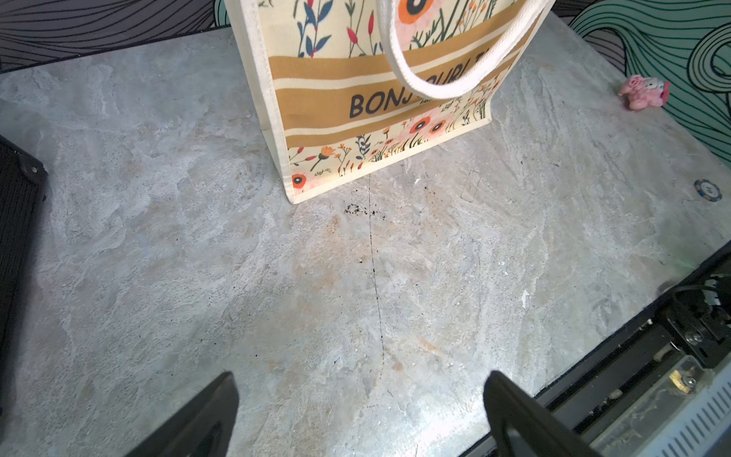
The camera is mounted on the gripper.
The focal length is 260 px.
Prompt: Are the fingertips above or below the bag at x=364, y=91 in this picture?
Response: In the picture, the fingertips are below the bag at x=364, y=91.

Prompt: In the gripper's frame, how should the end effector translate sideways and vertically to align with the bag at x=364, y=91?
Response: It's 0.4 cm to the right and 9.1 cm up.

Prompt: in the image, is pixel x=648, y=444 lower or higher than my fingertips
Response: Pixel x=648, y=444 is lower in the image.

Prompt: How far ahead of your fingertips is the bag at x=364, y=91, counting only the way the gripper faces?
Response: 23.0 cm or so.

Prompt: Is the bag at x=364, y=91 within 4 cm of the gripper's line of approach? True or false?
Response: false

